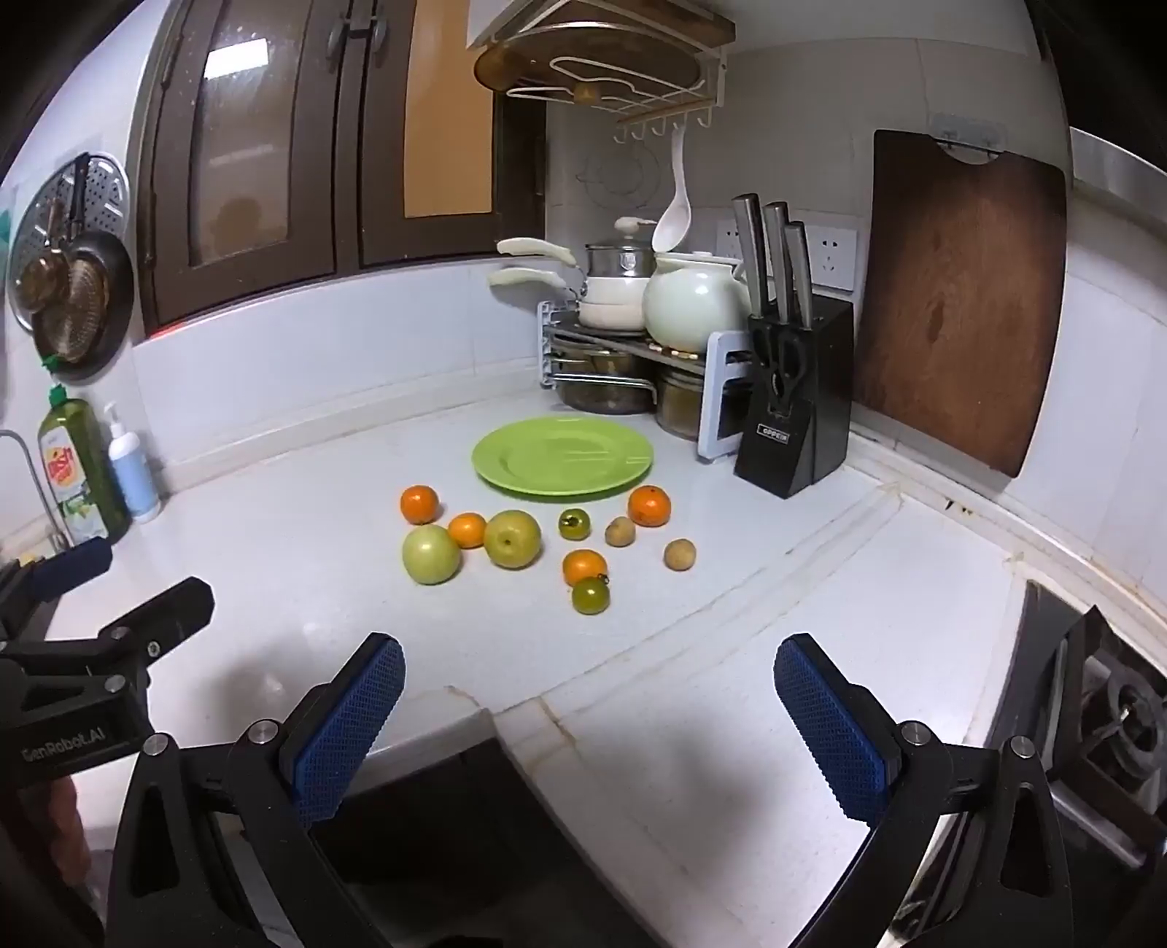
Verify: width of the green apple @ 512,541 > 9 centimetres? No
Which object has the greater depth, the orange @ 650,508 or the green apple @ 512,541? Reply in plain English. Looks like the orange.
Given the small green tomato @ 573,521 and the green plate, return the one closer to the camera. Reply in plain English. The small green tomato, by the look of it.
